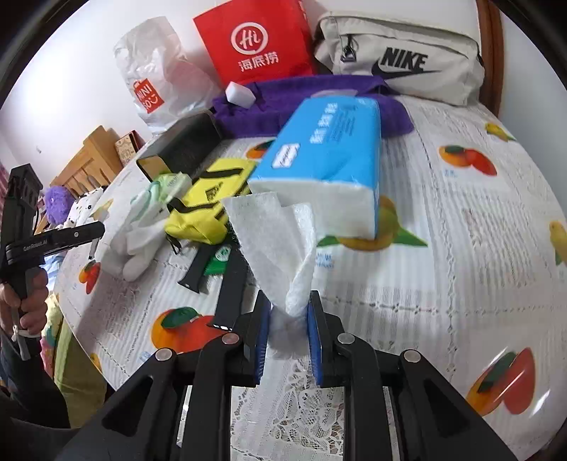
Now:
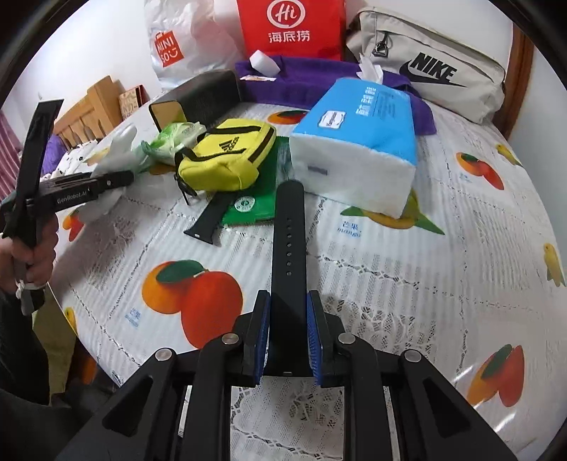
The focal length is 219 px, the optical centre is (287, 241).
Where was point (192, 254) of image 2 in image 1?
[187, 302]
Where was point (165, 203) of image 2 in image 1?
[162, 255]
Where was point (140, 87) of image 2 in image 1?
[133, 132]
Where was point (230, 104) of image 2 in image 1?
[212, 144]
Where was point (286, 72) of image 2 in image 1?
[263, 98]
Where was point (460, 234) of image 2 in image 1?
[446, 240]
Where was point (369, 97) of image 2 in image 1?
[327, 117]
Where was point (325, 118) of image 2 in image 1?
[278, 156]
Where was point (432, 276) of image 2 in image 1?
[414, 294]
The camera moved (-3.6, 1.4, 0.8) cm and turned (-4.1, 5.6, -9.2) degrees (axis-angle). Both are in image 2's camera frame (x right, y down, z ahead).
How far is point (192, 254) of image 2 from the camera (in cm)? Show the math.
Same point in image 1: (187, 302)
Lens distortion: too large to triangulate
Depth ≈ 15.1 cm
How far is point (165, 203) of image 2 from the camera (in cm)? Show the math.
Same point in image 1: (162, 255)
Lens distortion: too large to triangulate
Depth ≈ 18.3 cm
